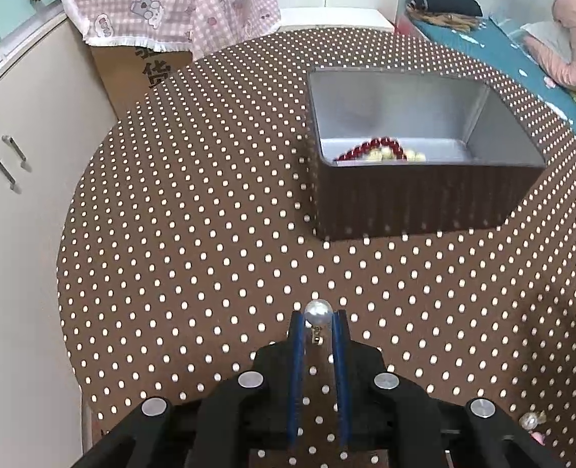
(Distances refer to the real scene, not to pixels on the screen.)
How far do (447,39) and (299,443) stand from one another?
140.5 centimetres

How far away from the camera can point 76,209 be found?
0.23 metres

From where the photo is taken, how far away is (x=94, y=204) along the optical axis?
0.23 meters

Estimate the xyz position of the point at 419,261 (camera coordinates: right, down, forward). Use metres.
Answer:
(0.083, 0.017, 0.185)

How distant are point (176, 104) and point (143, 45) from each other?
66.1 cm

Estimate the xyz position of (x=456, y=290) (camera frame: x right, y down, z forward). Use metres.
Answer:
(0.104, 0.035, 0.173)

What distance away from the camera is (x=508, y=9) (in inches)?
42.80

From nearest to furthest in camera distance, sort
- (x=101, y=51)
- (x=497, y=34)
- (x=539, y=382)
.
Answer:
(x=539, y=382), (x=101, y=51), (x=497, y=34)

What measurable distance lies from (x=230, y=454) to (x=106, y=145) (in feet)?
1.00

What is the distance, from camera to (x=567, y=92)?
33.34 inches

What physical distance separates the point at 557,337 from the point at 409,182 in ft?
0.50

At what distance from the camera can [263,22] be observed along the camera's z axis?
3.552 feet

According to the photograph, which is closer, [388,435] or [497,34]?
[388,435]

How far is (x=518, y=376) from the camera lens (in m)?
0.14

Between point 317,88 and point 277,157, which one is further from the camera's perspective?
point 277,157

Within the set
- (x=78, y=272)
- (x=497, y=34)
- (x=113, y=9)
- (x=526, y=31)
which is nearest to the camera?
(x=78, y=272)

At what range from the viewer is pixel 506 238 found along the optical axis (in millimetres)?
190

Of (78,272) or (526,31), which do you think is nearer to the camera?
(78,272)

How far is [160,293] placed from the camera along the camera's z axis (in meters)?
0.18

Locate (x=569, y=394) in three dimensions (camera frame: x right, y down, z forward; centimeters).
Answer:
(18.2, 10.6, 12.2)

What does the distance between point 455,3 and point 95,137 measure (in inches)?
61.68

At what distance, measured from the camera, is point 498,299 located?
0.545ft
